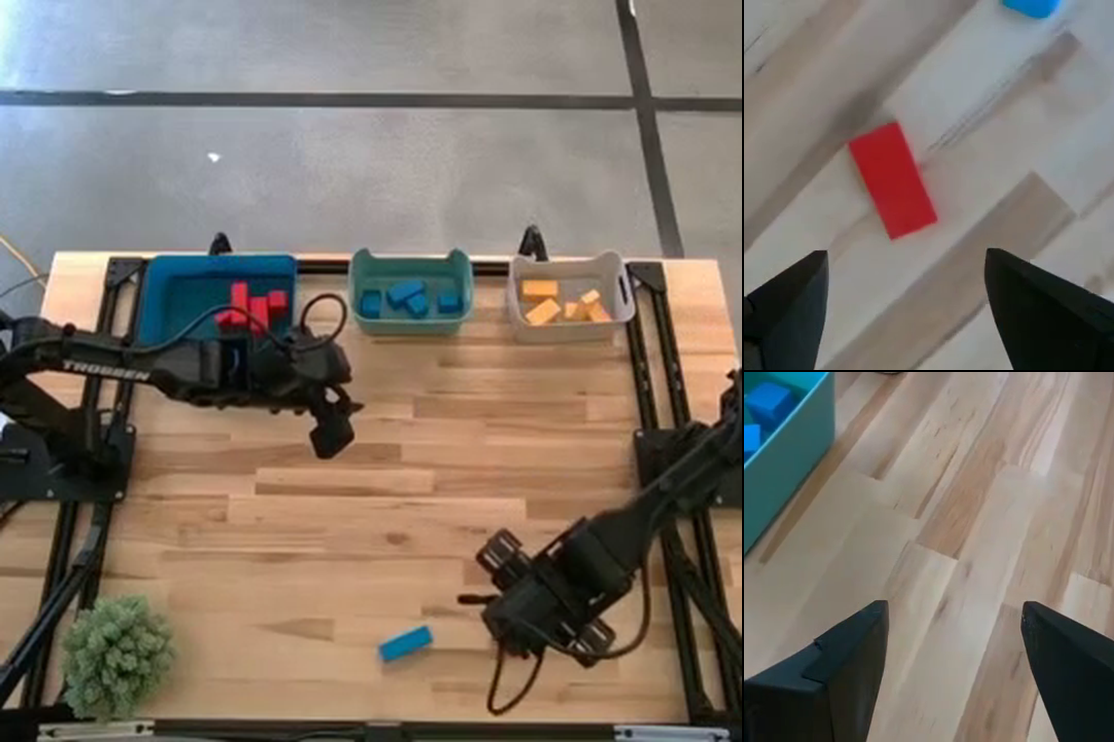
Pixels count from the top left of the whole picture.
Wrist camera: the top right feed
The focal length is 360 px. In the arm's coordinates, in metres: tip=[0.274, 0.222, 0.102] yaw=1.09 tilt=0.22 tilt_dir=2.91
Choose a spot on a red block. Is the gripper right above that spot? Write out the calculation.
Red block: at (891, 180)
Where the gripper would land: (904, 209)
Offset right in the image ~ -0.007 m
Offset up in the image ~ 0.017 m
Image right, in the arm's axes = (cos(yaw), sin(yaw)) = (cos(1.09), sin(1.09)) = (0.462, 0.887)
Image up, in the arm's axes = (-sin(yaw), cos(yaw)) = (-0.887, 0.462)
Move = offset right * image right + offset up * image up = -0.007 * (0.462, 0.887) + 0.017 * (-0.887, 0.462) = (-0.018, 0.002) m
New position = tip + move = (0.274, 0.222) + (-0.018, 0.002) = (0.256, 0.224) m
Length of the move = sqrt((-0.018)**2 + 0.002**2) = 0.018 m
Lined up (within 0.02 m)? 0.018 < 0.02, so yes
